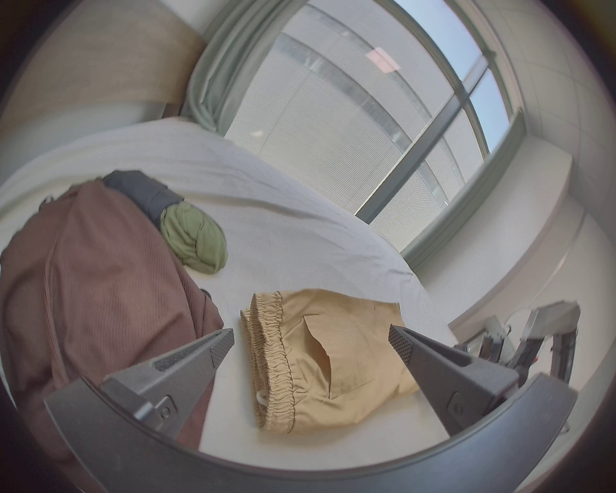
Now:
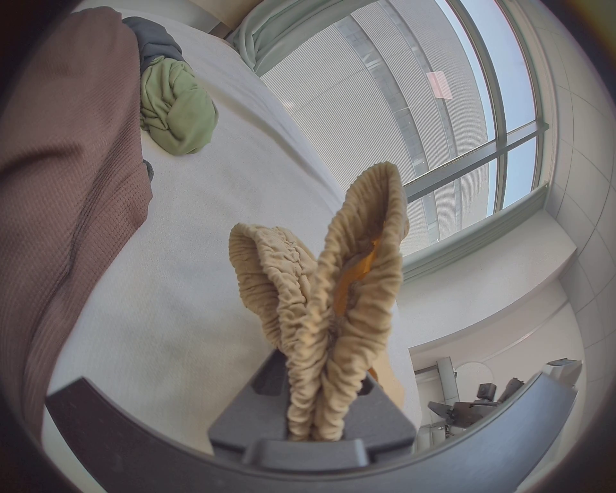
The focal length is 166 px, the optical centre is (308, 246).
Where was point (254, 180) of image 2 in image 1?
[264, 258]
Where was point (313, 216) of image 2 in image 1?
[316, 256]
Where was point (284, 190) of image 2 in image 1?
[286, 250]
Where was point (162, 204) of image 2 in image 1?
[225, 310]
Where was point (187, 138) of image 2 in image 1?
[217, 263]
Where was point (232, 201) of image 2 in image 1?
[258, 284]
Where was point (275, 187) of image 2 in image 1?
[279, 253]
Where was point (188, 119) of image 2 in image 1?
[210, 251]
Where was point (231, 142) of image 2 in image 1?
[237, 238]
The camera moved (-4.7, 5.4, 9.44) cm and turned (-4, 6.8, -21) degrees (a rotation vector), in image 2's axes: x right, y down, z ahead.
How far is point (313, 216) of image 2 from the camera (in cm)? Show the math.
Match in image 1: (316, 256)
Lens distortion: small
With the camera's turn undone = (316, 256) rotated by (4, -6.8, 21) degrees = (295, 243)
Parallax in y = 243 − 216 = 27 px
Pixels from centre = 243 − 246 = -3 px
Depth = (focal length × move down − pixels from centre × move ahead) / parallax = (166 × 5.4 − (-3) × 9.44) / 27 = (896.4 − (-28.32)) / 27 = 924.72 / 27 = 34.2 cm
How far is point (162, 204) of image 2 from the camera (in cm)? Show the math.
Match in image 1: (225, 310)
Lens distortion: too large to triangulate
Estimated depth ≈ 9.9 cm
